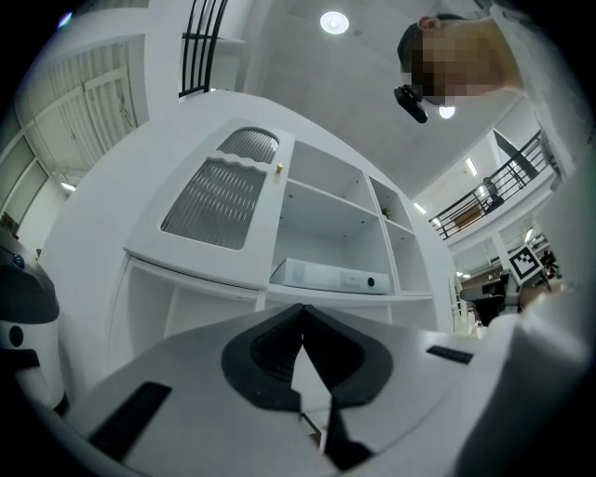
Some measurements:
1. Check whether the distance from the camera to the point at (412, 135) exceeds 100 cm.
Yes.
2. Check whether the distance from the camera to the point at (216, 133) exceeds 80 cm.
No.
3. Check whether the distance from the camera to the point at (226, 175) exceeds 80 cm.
No.
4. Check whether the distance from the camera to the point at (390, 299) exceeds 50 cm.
No.
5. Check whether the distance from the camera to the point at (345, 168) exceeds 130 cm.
No.
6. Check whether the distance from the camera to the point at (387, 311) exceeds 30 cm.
Yes.
